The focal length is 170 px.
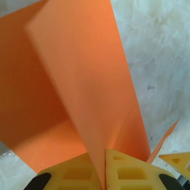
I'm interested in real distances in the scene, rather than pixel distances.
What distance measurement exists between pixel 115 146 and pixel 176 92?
131 millimetres

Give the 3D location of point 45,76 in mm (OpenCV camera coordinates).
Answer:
(-29, -11, 98)

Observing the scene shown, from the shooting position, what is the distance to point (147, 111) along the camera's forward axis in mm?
187

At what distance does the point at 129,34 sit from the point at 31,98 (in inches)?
3.75

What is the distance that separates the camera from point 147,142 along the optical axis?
0.203 metres

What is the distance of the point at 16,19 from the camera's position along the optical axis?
8.4 centimetres

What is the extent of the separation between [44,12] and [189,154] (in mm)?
149

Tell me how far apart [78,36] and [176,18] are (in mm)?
138

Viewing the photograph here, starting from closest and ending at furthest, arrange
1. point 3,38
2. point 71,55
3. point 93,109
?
point 3,38 → point 71,55 → point 93,109

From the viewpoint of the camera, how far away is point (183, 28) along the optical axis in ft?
0.661

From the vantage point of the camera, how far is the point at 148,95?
0.181 metres

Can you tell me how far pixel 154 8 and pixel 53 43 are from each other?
0.112m

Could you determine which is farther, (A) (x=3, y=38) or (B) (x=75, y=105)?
(B) (x=75, y=105)

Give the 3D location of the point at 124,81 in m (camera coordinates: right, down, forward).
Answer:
(0.027, -0.012, 0.149)

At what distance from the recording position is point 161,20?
0.166 m

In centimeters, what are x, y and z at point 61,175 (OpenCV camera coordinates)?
(-1.3, 3.1, 6.3)

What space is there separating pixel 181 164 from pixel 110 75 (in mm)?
92

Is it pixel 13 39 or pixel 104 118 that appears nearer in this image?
pixel 13 39

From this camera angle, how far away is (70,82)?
11.2 centimetres

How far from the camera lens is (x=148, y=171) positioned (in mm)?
64

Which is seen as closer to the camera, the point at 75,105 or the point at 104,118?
the point at 75,105

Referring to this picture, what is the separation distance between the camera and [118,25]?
0.130 meters

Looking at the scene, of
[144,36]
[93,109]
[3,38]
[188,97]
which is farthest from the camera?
[188,97]
